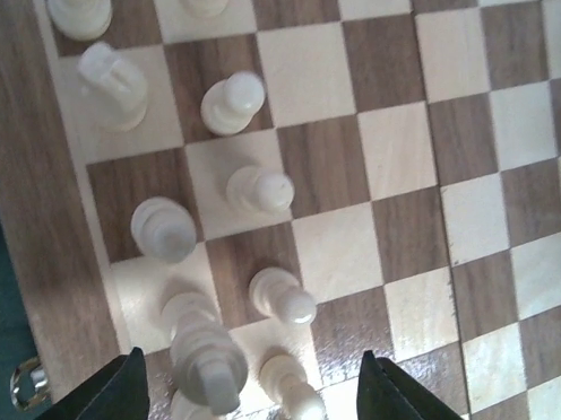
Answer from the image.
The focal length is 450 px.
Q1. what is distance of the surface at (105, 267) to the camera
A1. 0.130 metres

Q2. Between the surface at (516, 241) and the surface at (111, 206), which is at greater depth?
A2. The surface at (516, 241)

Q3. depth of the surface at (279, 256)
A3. 0.148 metres

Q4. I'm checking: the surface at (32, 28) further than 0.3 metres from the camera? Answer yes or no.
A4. No

